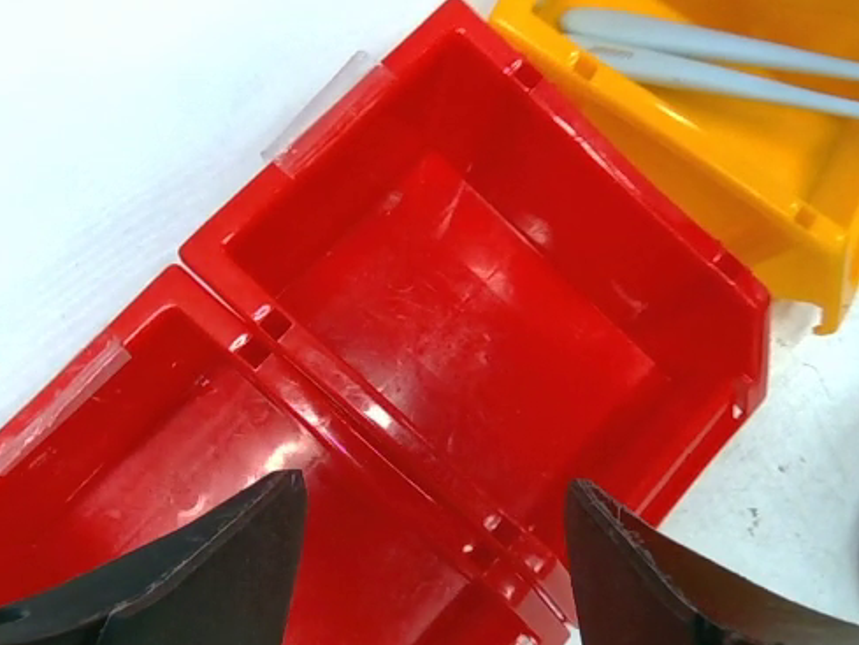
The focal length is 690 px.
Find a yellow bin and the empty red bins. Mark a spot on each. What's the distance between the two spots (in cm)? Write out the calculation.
Yellow bin: at (775, 159), depth ≈ 31.1 cm
Empty red bins: at (476, 299), depth ≈ 28.6 cm
Offset across the image ≈ 15.3 cm
Depth offset = 31.1 - 28.6 = 2.5 cm
Distance = sqrt(offset across the image^2 + depth offset^2) = sqrt(15.3^2 + 2.5^2) = 15.5 cm
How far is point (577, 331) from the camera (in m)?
0.292
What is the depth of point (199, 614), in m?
0.092
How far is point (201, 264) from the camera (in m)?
0.196
